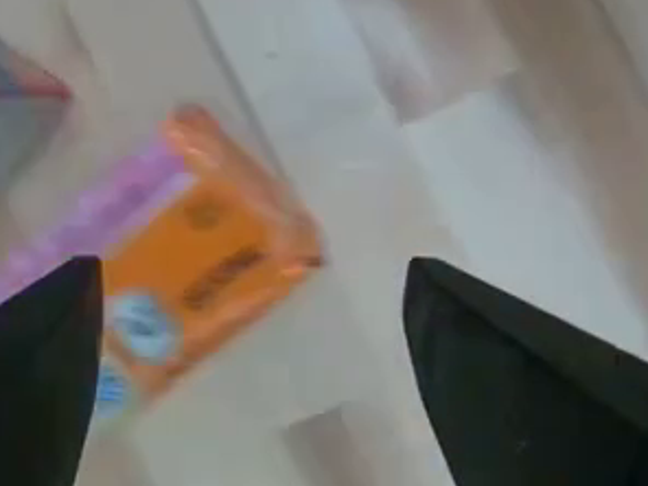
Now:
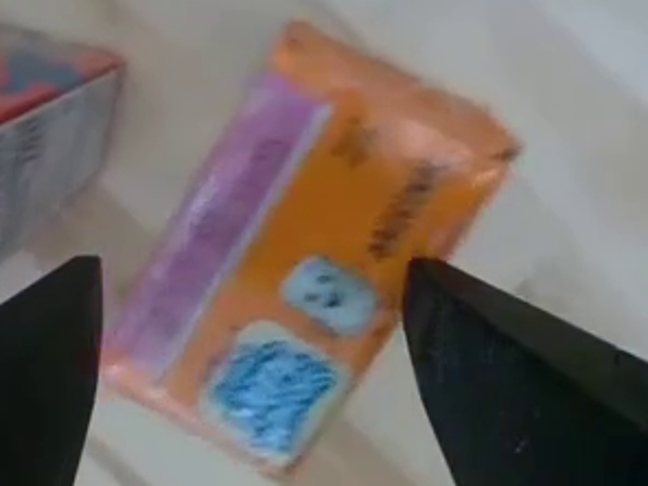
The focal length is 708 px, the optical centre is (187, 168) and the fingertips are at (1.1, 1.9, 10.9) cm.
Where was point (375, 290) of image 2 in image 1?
[177, 333]
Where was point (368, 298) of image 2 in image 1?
[169, 338]
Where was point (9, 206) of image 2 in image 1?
out of view
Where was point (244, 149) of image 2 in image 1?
[115, 188]
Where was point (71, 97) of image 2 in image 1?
[7, 103]
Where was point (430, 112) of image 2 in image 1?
[269, 209]
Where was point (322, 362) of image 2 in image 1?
[117, 379]
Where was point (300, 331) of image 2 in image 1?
[108, 346]
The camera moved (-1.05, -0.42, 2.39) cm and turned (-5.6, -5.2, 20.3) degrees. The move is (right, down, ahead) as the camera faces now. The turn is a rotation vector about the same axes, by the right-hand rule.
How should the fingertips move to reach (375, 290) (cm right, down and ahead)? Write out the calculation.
Match in image 1: (177, 333)
Lens distortion: small
With the camera's turn undone = (177, 333) rotated by (5.6, 5.2, -20.3) degrees = (285, 246)
Parallax in x = 285 − 375 = -90 px
Pixels from centre = 285 − 187 = 98 px
Depth = (focal length × move right − pixels from centre × move ahead) ÷ parallax = (708 × (-1.05) − 98 × 2.39) ÷ (-90) = (-743.4 − 234.22) ÷ (-90) = -977.62 ÷ (-90) = 10.9 cm
Right of the camera = (x − centre x) × depth ÷ focal length = (375 − 187) × 10.9 ÷ 708 = 2.9 cm
Down from the camera = (y − centre y) × depth ÷ focal length = (290 − 168) × 10.9 ÷ 708 = 1.9 cm
From the fingertips = (right, down, depth) − fingertips = (2.9, 1.9, 10.9) − (1.1, 1.9, 10.9) = (1.8, 0.0, 0.0) cm
Between the fingers? yes
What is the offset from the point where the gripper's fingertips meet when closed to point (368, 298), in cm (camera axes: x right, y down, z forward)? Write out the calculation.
Match in image 1: (169, 338)
Lens distortion: small
With the camera's turn undone = (169, 338) rotated by (5.6, 5.2, -20.3) degrees = (279, 253)
Parallax in x = 279 − 368 = -89 px
Pixels from centre = 279 − 187 = 92 px
Depth = (focal length × move right − pixels from centre × move ahead) ÷ parallax = (708 × (-1.05) − 92 × 2.39) ÷ (-89) = (-743.4 − 219.88) ÷ (-89) = -963.28 ÷ (-89) = 10.8 cm
Right of the camera = (x − centre x) × depth ÷ focal length = (368 − 187) × 10.8 ÷ 708 = 2.8 cm
Down from the camera = (y − centre y) × depth ÷ focal length = (298 − 168) × 10.8 ÷ 708 = 2.0 cm
From the fingertips = (right, down, depth) − fingertips = (2.8, 2.0, 10.8) − (1.1, 1.9, 10.9) = (1.7, 0.1, -0.1) cm
Between the fingers? yes
